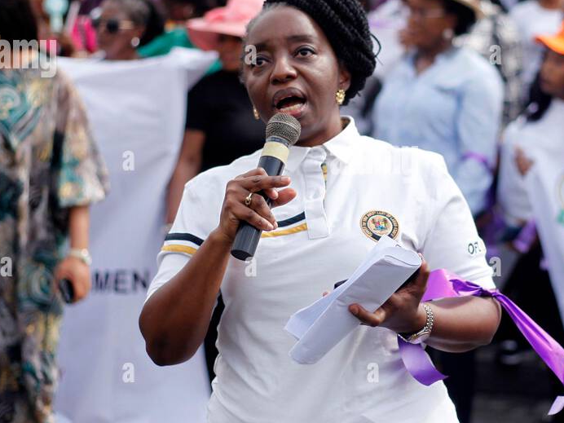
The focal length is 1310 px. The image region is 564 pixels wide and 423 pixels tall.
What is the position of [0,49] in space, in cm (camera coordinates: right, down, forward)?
(-116, -67, 550)

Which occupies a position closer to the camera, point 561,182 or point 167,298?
point 167,298

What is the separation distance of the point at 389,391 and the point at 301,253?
346 mm

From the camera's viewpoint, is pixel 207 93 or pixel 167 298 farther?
pixel 207 93

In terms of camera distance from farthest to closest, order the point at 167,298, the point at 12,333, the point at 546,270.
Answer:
the point at 546,270, the point at 12,333, the point at 167,298

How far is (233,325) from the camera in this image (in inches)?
112

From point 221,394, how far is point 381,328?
1.32 ft

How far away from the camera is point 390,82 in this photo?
7111mm

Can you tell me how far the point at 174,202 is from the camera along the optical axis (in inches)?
254

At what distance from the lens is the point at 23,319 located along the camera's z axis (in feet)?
18.0

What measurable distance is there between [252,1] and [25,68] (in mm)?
1620

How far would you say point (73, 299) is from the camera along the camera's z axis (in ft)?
18.0

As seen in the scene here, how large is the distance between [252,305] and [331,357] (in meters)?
0.20

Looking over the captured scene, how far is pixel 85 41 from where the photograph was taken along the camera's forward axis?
860 cm

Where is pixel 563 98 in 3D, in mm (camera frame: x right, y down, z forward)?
(1478, -595, 6791)

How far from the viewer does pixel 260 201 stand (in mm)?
2578

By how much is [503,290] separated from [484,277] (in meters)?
4.05

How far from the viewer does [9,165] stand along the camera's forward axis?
542 cm

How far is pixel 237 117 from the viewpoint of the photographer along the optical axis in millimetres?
6214

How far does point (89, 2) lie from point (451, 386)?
4.34 meters

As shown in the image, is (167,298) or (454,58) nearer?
(167,298)

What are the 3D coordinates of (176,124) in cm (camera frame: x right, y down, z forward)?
(-52, -43, 649)

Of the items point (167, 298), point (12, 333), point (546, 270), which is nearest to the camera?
point (167, 298)
